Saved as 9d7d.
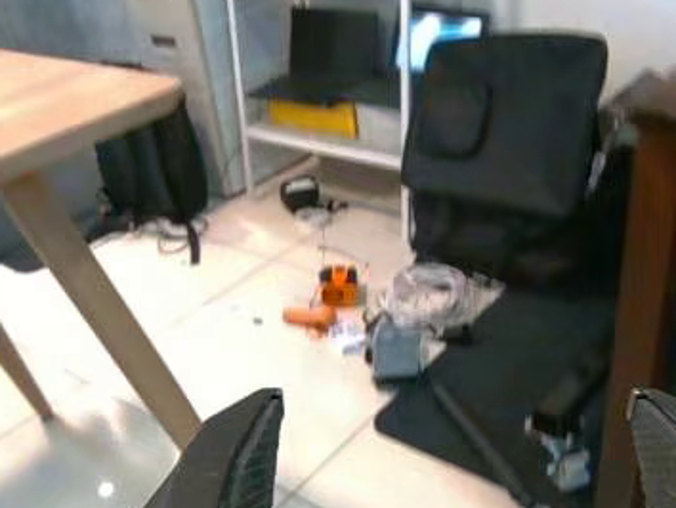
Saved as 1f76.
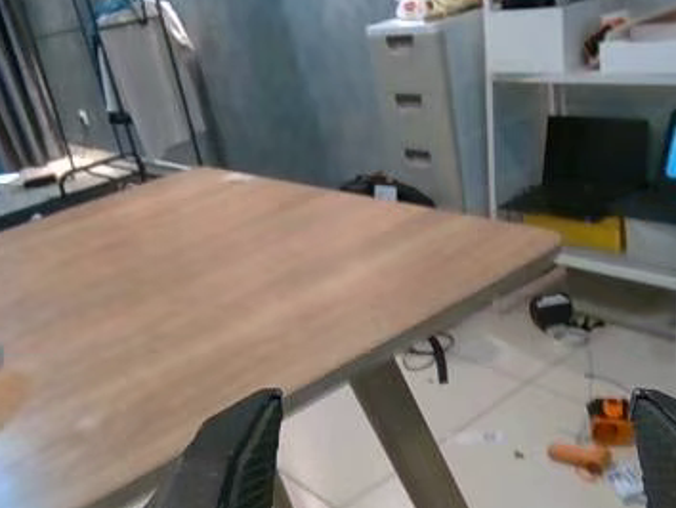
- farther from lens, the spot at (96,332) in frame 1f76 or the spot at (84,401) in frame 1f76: the spot at (96,332) in frame 1f76
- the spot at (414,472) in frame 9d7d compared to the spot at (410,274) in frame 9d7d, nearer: the spot at (414,472) in frame 9d7d
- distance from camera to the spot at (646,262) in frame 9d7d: 634 mm
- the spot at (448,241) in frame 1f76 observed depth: 621 mm
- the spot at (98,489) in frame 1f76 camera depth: 390 mm
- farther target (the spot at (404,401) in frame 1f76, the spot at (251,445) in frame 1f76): the spot at (404,401) in frame 1f76
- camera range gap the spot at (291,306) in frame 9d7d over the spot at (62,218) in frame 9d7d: 848 mm
